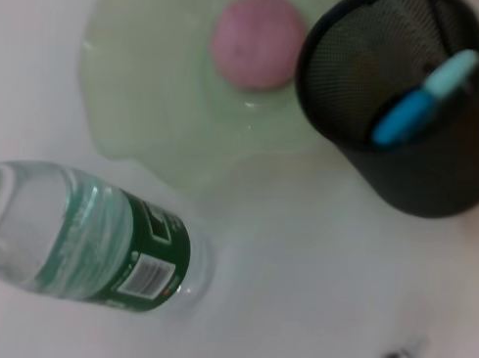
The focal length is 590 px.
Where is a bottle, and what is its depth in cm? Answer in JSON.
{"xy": [60, 233], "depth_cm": 25.8}
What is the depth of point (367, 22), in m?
0.28
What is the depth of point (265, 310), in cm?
33.2
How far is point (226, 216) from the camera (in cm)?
36.8
